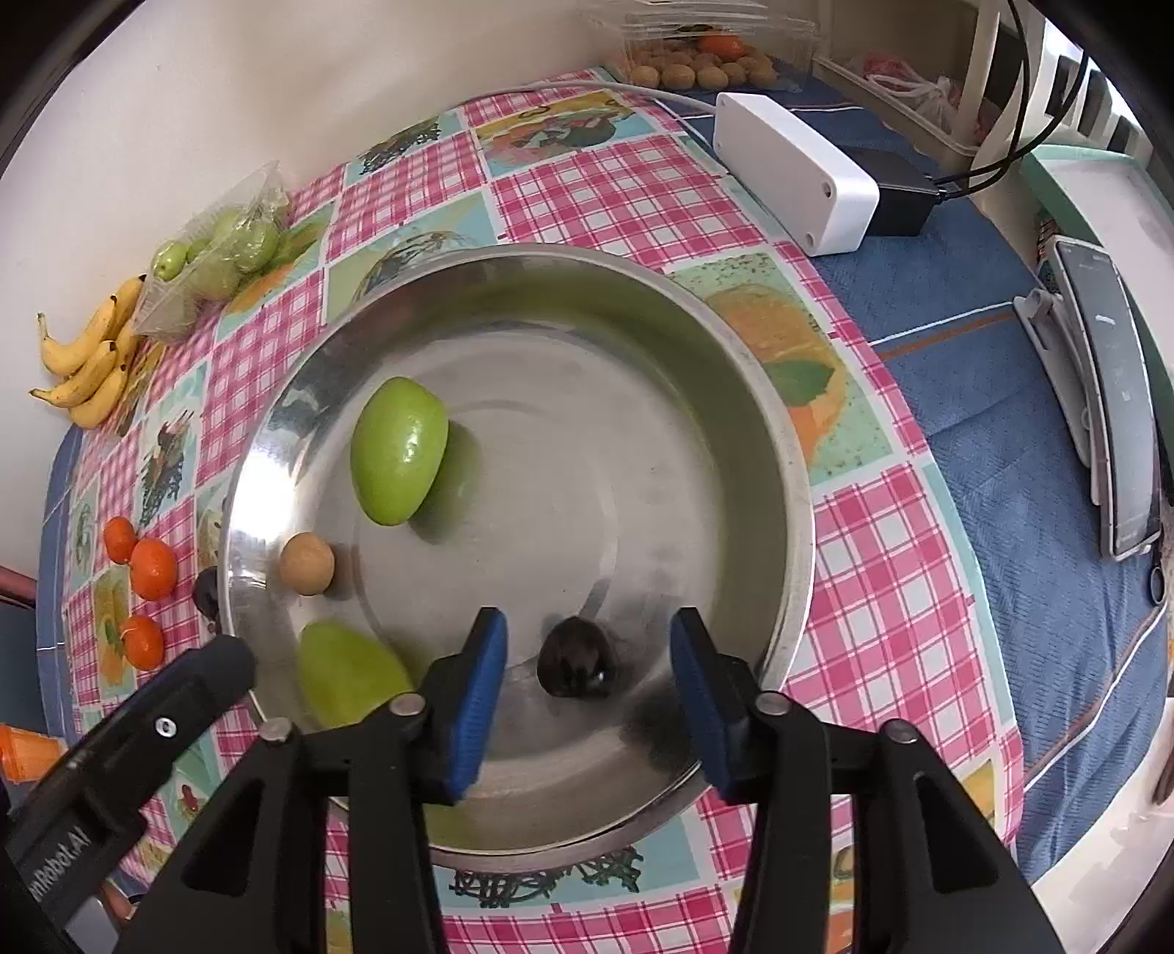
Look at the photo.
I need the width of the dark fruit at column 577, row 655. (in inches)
0.9in
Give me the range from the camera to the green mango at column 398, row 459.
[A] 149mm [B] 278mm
[A]
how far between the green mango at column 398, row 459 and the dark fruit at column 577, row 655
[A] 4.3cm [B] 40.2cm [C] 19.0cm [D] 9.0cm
[D]
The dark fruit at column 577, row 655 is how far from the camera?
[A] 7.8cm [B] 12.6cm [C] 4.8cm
[B]
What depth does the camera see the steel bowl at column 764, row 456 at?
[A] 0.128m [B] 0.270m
[A]
